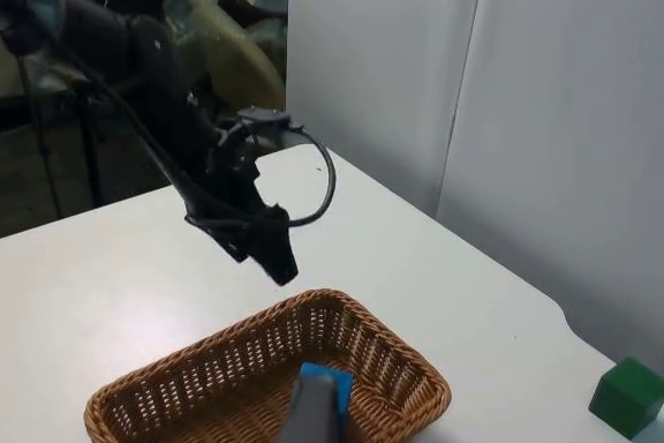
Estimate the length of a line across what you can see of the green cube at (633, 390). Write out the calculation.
True size ≈ 6.8 cm
Edge pixels: (609, 425), (648, 369)
Apparent size = √((648 - 609)² + (425 - 369)²) = 68 px
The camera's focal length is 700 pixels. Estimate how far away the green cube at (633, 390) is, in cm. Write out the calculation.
Distance = focal length · true size / apparent size = 700 · 6.8 / 68 = 70.0 cm
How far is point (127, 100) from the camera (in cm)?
51.9
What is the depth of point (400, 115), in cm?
107.3
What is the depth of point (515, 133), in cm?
89.9
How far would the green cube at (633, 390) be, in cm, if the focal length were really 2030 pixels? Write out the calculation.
Distance = focal length · true size / apparent size = 2030 · 6.8 / 68 = 203.0 cm
